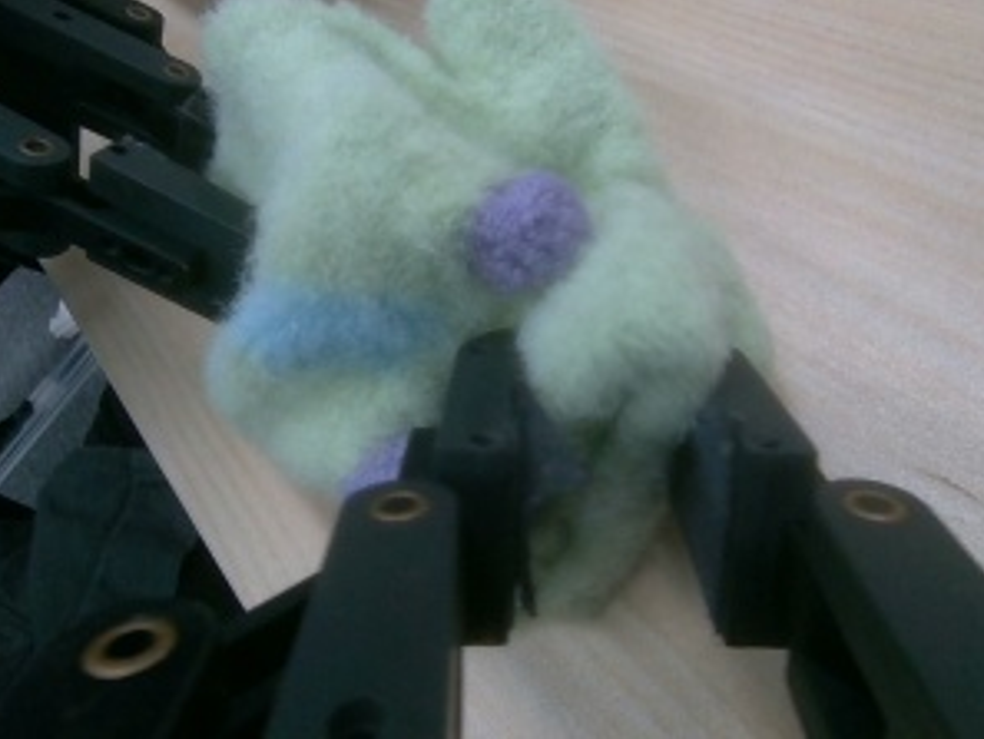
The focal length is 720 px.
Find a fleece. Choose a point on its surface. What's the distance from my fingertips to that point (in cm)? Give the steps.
Where the fingertips would meet: pixel (582, 397), depth ≈ 11.2 cm
Fleece: pixel (604, 475), depth ≈ 8.8 cm
Ahead = object depth - fingertip depth = 8.8 - 11.2 = -2.4 cm
Right of the fingertips ≈ 0.1 cm
Down from the fingertips ≈ 0.8 cm
Straight-line distance = √(ahead² + right² + down²) = √((-2.4)² + 0.1² + 0.8²) = 2.5 cm
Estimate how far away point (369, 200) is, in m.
0.098
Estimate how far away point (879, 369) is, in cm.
10.9
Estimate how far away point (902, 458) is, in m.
0.103
